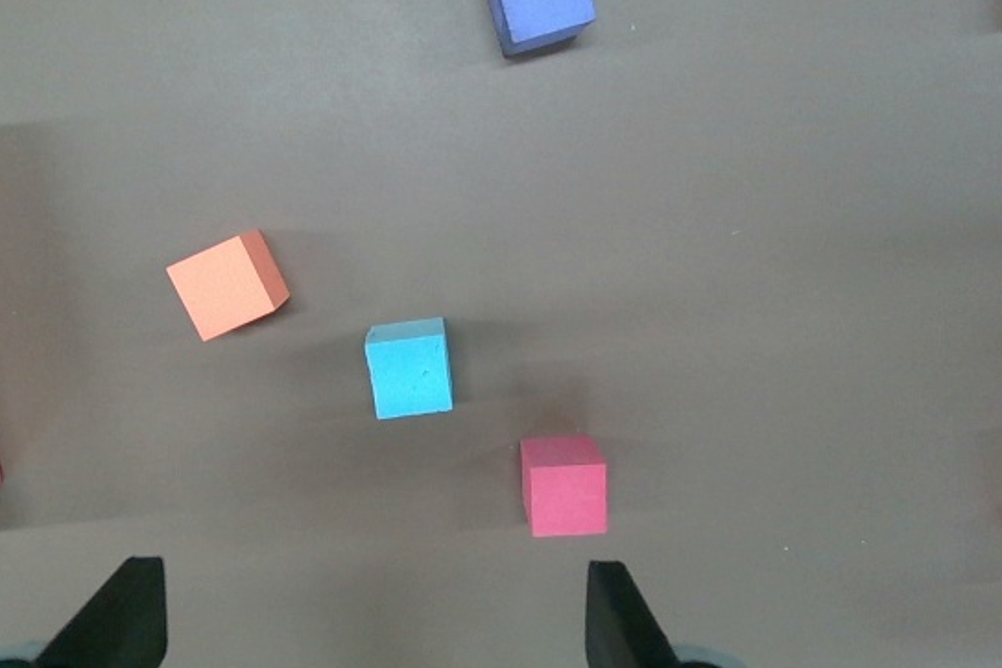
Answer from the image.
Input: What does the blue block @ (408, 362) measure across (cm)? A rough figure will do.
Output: Looks like 6 centimetres.
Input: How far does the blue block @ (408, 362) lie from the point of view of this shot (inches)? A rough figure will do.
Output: Looks like 21 inches.
